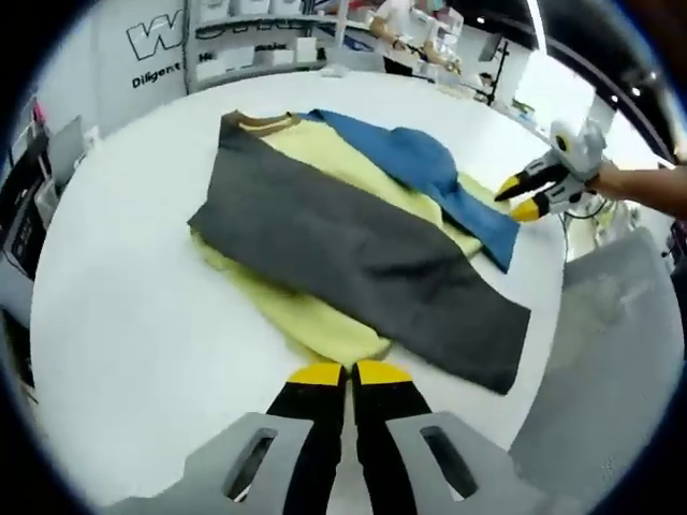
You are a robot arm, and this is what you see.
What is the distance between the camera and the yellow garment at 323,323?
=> about 13.2 cm
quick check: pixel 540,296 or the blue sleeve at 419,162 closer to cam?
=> pixel 540,296
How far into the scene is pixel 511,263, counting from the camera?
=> about 20.1 cm
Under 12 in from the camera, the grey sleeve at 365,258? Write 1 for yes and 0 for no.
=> 1
